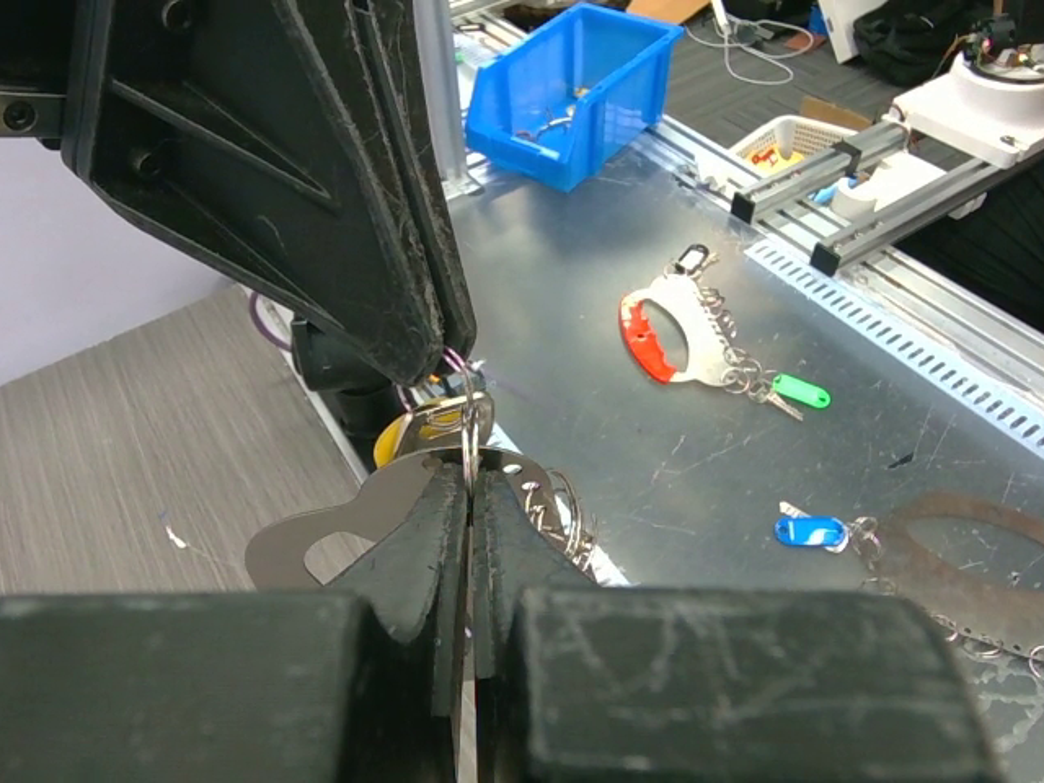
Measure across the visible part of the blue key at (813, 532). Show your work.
Physical span ≈ 5.1 cm
Opposite edges: (775, 532), (847, 532)
Span in the image = 847 - 775 = 72 px
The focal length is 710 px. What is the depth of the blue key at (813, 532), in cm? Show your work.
Depth = focal length × physical span / span in the image = 710 × 5.1 / 72 = 50.3 cm
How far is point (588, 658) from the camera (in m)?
0.033
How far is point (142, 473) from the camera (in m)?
0.626
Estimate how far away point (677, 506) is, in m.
0.554
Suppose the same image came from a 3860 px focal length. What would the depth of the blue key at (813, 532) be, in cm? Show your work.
Depth = focal length × physical span / span in the image = 3860 × 5.1 / 72 = 273.4 cm
